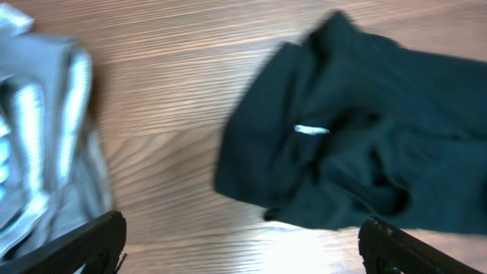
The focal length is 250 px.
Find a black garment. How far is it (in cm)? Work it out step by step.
Location: (394, 167)
Edges: (350, 225), (356, 29)
Size in pixels = sqrt((356 - 350)^2 + (225 - 29)^2) = 196 px
True size ≈ 22.4 cm
Distance from the camera = focal length * true size / size in pixels = 250 * 22.4 / 196 = 28.6 cm
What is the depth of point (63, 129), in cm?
21.6
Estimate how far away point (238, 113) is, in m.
0.285
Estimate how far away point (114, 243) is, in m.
0.088
